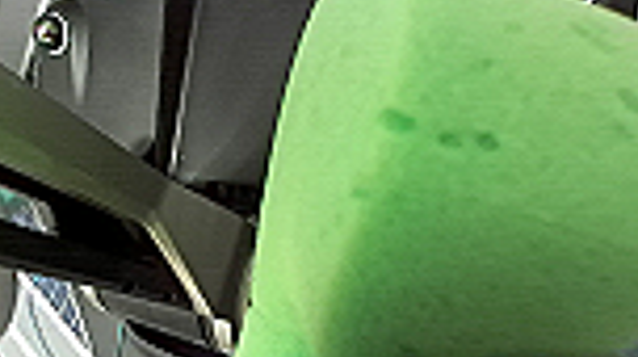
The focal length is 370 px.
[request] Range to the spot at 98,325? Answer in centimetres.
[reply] About 45.0 centimetres.
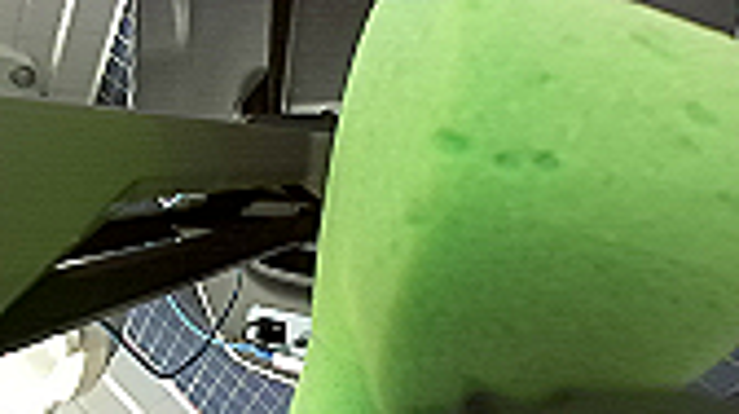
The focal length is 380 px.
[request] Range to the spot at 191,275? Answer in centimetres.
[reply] About 16.2 centimetres.
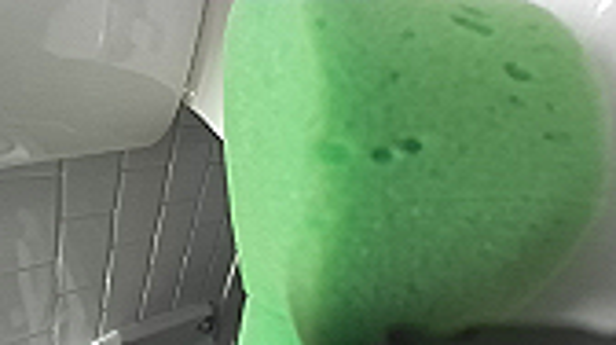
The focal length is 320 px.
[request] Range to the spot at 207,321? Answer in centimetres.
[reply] About 86.7 centimetres.
